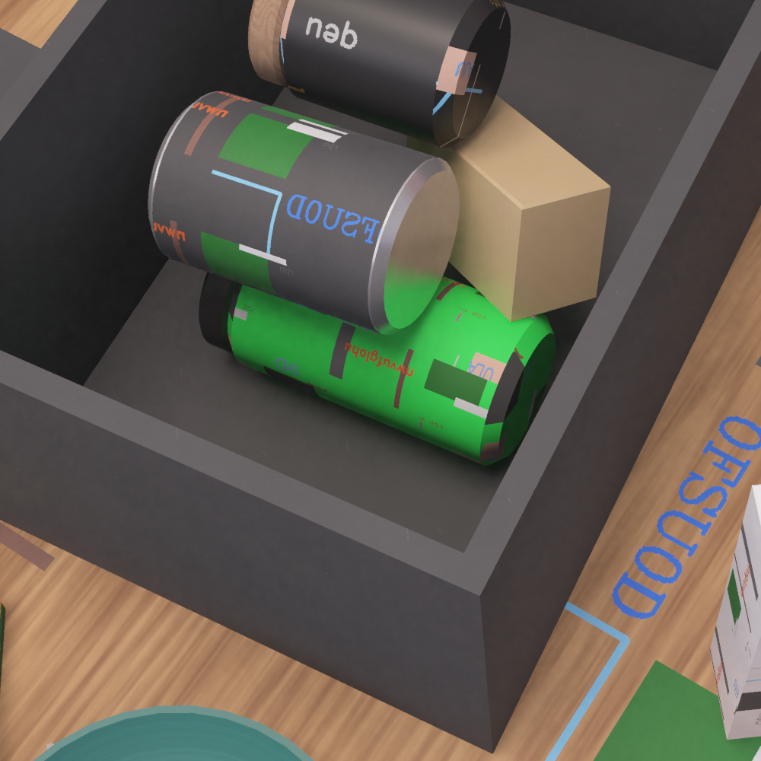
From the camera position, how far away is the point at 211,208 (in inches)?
25.51

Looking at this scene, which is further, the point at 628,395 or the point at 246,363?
the point at 246,363

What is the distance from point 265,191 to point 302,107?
21.2 cm

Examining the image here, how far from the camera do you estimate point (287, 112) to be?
66.8cm

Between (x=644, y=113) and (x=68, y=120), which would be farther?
(x=644, y=113)

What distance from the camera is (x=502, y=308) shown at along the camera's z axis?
0.687 metres

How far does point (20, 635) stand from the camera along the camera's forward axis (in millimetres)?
711

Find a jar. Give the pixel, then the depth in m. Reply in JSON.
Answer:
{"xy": [404, 375], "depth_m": 0.687}

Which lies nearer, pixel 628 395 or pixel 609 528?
pixel 628 395

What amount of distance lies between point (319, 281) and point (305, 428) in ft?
0.408

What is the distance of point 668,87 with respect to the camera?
82.6 cm

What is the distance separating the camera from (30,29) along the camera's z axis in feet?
2.910

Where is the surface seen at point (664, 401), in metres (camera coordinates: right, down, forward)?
(0.129, 0.009, 0.739)

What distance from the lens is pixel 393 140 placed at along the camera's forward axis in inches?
32.46

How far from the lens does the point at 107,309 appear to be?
2.498 feet

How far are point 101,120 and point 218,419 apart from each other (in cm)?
14.8

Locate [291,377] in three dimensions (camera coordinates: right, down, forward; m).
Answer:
(-0.040, -0.001, 0.720)

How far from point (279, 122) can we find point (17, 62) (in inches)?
10.95
